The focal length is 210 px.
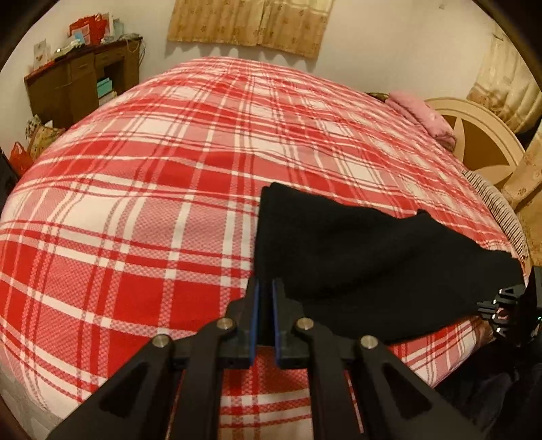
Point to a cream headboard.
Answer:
(480,135)

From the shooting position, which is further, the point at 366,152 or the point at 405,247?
the point at 366,152

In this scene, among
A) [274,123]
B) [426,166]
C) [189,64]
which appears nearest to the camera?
[274,123]

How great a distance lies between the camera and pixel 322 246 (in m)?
0.15

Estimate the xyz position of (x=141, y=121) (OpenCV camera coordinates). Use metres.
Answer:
(-0.177, -0.157, 0.228)

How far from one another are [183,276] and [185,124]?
228 mm

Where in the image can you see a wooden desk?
[81,84]

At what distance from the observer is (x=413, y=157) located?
1.584 ft

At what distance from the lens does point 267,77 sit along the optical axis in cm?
62.6

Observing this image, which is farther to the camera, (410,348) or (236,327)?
(410,348)

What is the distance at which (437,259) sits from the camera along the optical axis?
18.4 cm

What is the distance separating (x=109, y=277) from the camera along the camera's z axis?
0.352ft

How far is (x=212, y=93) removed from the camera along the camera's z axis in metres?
0.36

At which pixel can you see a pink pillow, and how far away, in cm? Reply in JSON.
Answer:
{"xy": [423, 115], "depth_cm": 93.2}

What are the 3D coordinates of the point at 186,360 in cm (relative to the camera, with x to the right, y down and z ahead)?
(-2.8, 4.7, 6.1)

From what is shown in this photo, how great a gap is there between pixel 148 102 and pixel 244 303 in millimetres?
375

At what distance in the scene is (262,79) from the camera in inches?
23.18

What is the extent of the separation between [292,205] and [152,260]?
11.1 cm

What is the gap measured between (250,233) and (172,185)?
82mm

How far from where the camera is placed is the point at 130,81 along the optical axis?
1332 millimetres
